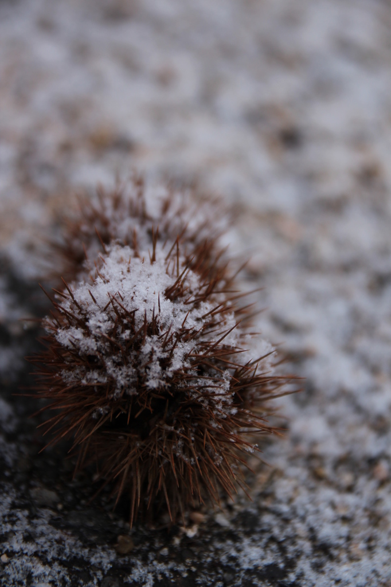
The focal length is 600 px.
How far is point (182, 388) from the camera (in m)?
0.104
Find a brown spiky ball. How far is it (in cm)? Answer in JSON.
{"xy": [153, 353], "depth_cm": 10.3}
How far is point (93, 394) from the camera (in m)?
0.104
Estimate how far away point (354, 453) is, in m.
0.139
